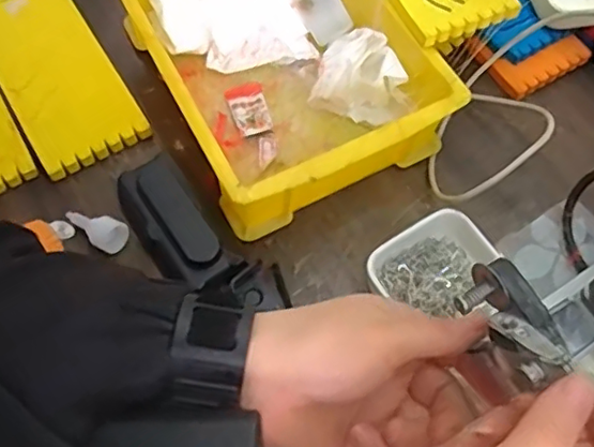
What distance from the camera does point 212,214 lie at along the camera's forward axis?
0.437 m

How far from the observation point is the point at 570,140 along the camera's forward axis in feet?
1.631

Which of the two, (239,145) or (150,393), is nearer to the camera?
(150,393)

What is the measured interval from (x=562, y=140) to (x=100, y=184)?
1.178 feet

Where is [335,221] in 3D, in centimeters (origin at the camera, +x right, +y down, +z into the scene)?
(2.8, -0.2, 45.9)

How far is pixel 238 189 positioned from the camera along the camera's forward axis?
38.4 centimetres

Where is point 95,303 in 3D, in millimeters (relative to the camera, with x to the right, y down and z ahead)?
(-91, 36, 293)

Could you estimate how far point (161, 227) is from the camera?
16.61 inches

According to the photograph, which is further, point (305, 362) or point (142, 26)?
point (142, 26)

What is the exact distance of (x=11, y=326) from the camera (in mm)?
284

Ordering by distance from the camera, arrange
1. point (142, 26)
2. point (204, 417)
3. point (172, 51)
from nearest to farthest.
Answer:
point (204, 417) < point (142, 26) < point (172, 51)

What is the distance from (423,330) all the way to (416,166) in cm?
19.0

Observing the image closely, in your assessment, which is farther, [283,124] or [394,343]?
[283,124]

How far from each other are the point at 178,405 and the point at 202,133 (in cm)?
17.9

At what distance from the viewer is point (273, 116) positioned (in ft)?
1.577

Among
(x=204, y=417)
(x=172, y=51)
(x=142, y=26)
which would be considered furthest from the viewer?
(x=172, y=51)

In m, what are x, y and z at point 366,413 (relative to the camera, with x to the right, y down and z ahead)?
(0.036, 0.097, 0.337)

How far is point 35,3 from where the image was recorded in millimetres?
527

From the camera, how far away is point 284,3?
0.511 m

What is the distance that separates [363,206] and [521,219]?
0.117 m

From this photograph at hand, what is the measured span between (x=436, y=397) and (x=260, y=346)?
106mm

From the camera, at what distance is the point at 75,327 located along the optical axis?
0.288 meters

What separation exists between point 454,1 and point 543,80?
118 millimetres
